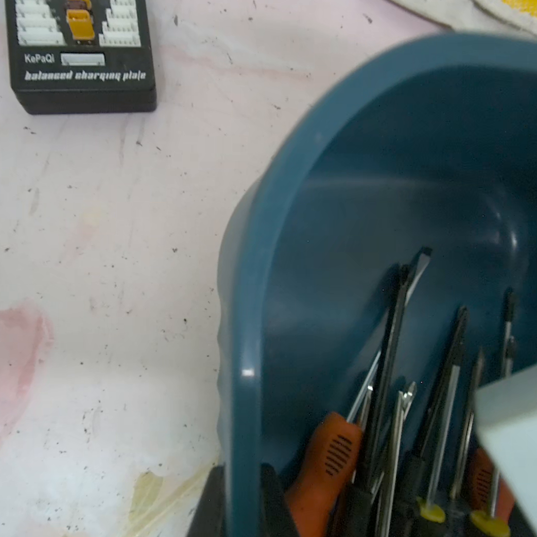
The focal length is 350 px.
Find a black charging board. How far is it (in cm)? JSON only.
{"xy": [78, 32], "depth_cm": 17.7}
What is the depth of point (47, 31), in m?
0.175
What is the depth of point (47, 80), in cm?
17.1
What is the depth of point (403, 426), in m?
0.157
